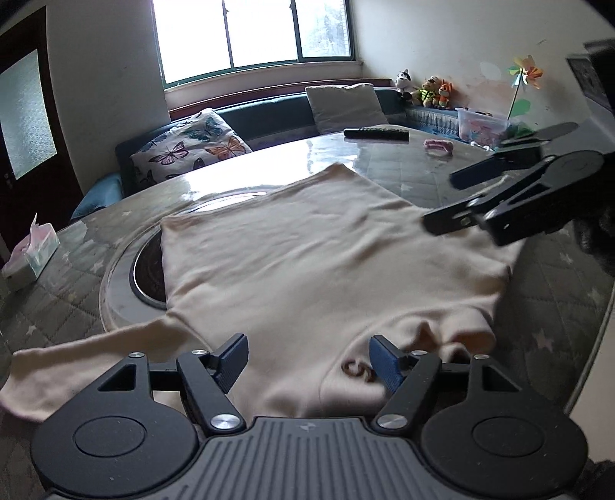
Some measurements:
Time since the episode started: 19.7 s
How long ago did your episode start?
19.7 seconds ago
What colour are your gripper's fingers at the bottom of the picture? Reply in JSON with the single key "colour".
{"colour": "black"}
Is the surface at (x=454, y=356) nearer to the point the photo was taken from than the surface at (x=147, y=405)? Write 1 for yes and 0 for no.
0
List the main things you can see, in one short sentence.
I can see a long-sleeved garment spread on a table, a tissue box, cushions, a few plush toys, a pinwheel, a window, a door and robot grippers.
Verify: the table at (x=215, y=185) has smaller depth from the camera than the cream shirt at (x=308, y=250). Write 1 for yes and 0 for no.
0
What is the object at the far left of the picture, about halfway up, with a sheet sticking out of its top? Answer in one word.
Tissues
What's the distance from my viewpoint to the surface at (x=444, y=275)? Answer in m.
Its depth is about 0.222 m.
